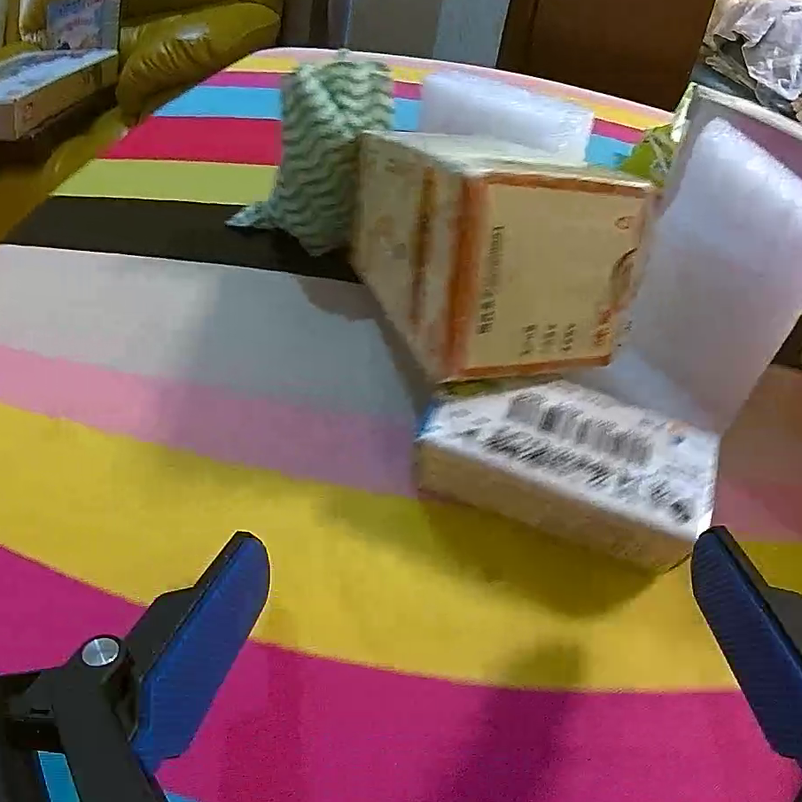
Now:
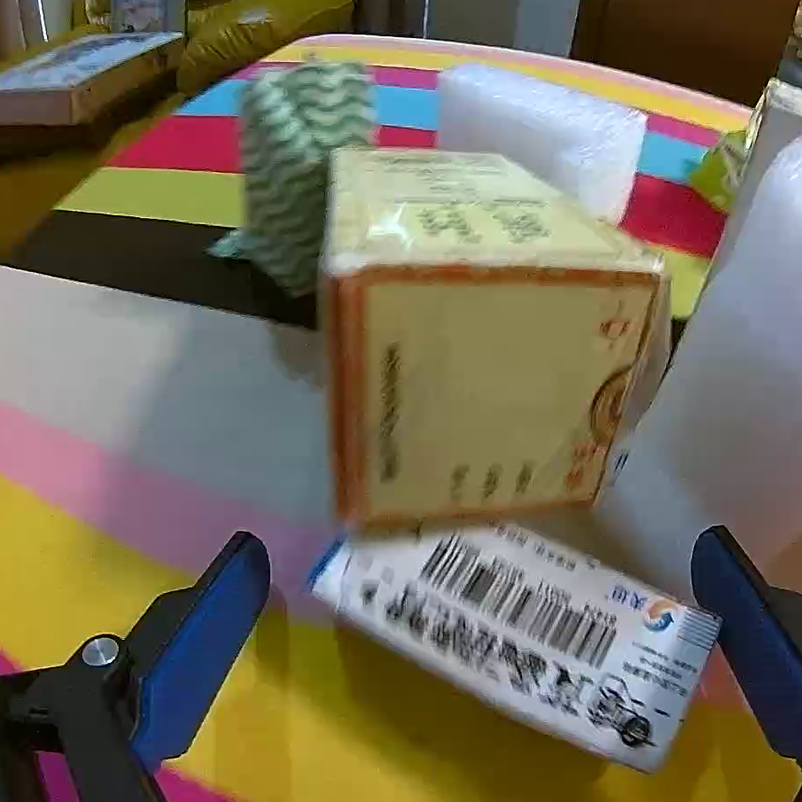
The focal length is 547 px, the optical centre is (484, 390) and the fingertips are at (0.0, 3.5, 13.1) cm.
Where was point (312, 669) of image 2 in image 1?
[399, 524]
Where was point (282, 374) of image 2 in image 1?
[318, 312]
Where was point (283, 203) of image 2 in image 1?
[319, 171]
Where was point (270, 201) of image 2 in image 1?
[308, 169]
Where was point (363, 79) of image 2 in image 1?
[384, 74]
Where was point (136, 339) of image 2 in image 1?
[170, 294]
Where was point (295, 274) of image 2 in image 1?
[320, 233]
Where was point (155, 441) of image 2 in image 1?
[211, 371]
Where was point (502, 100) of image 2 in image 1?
[484, 98]
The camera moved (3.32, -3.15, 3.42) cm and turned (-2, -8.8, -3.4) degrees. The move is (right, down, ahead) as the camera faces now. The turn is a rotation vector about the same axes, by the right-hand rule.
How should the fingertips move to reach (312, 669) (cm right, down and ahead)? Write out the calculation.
In image 1: (399, 524)
Lens distortion: too large to triangulate
Depth: about 10.5 cm
Right of the camera: about -3.8 cm
Down from the camera: about 6.2 cm
From the fingertips = (right, down, depth) - fingertips = (-3.8, 6.2, 10.5) - (0.0, 3.5, 13.1) = (-3.8, 2.7, -2.6) cm
Is that point where the fingertips would close? no
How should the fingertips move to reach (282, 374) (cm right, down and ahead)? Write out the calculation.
In image 1: (318, 312)
Lens distortion: small
Without the rotation = (318, 312) rotated by (2, 8.8, 3.4) degrees = (411, 288)
Disparity in x = 411 - 282 = 129 px
Pixels from centre = 411 - 484 = -73 px
Depth = (focal length * move right - pixels from centre * move ahead) / disparity = (547 * 3.32 - (-73) * 3.42) / 129 = (1816.04 - (-249.66)) / 129 = 2065.7 / 129 = 16.0 cm
Right of the camera: about -6.2 cm
Down from the camera: about -0.5 cm
From the fingertips = (right, down, depth) - fingertips = (-6.2, -0.5, 16.0) - (0.0, 3.5, 13.1) = (-6.2, -4.0, 2.9) cm
Is that point where the fingertips would close? no
